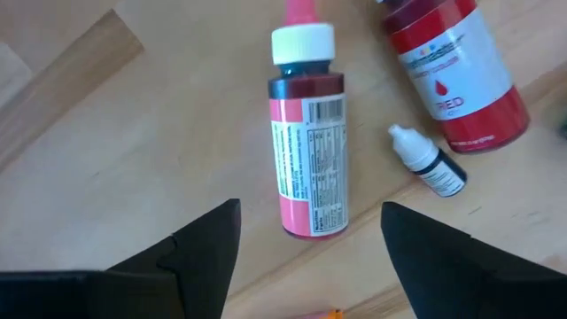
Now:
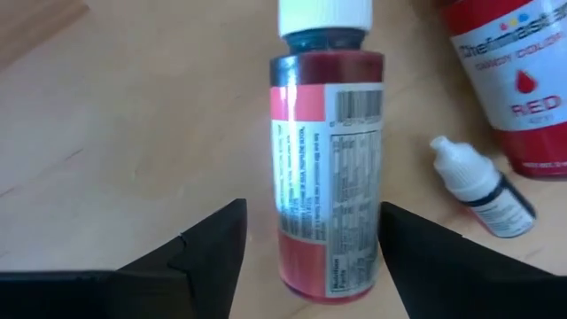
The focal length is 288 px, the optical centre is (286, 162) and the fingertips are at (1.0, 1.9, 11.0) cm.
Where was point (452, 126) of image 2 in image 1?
[404, 117]
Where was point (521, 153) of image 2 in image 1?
[448, 135]
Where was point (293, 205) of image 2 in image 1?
[287, 176]
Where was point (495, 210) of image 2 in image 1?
[435, 176]
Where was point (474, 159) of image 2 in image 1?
[418, 140]
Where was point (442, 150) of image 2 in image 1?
[395, 134]
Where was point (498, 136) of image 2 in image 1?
[435, 124]
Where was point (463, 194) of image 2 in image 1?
[413, 166]
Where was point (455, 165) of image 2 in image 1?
[405, 145]
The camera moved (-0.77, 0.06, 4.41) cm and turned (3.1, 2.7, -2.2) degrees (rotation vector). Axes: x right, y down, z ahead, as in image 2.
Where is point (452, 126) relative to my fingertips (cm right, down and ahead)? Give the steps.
In image 1: (404, 117)
Lens distortion: small
With the camera's turn undone = (404, 117) rotated by (-3.1, -2.7, 2.2) degrees = (389, 138)
Shift in x = 389 - 452 = -63 px
Pixels from centre = 389 - 286 = 103 px
Depth = (focal length * move right - pixels from centre * move ahead) / shift = (288 * (-0.77) - 103 * 4.41) / (-63) = (-221.76 - 454.23) / (-63) = -675.99 / (-63) = 10.7 cm
Right of the camera = (x - centre x) * depth / focal length = (452 - 286) * 10.7 / 288 = 6.2 cm
Down from the camera = (y - centre y) * depth / focal length = (126 - 162) * 10.7 / 288 = -1.3 cm
From the fingertips = (right, down, depth) - fingertips = (6.2, -1.3, 10.7) - (1.0, 1.9, 11.0) = (5.2, -3.2, -0.3) cm
Between the fingers? no
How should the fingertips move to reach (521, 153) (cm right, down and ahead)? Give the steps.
In image 1: (448, 135)
Lens distortion: small
With the camera's turn undone = (448, 135) rotated by (-3.1, -2.7, 2.2) degrees = (431, 157)
Shift in x = 431 - 521 = -90 px
Pixels from centre = 431 - 286 = 145 px
Depth = (focal length * move right - pixels from centre * move ahead) / shift = (288 * (-0.77) - 145 * 4.41) / (-90) = (-221.76 - 639.45) / (-90) = -861.21 / (-90) = 9.6 cm
Right of the camera = (x - centre x) * depth / focal length = (521 - 286) * 9.6 / 288 = 7.8 cm
Down from the camera = (y - centre y) * depth / focal length = (153 - 162) * 9.6 / 288 = -0.3 cm
From the fingertips = (right, down, depth) - fingertips = (7.8, -0.3, 9.6) - (1.0, 1.9, 11.0) = (6.8, -2.2, -1.4) cm
Between the fingers? no
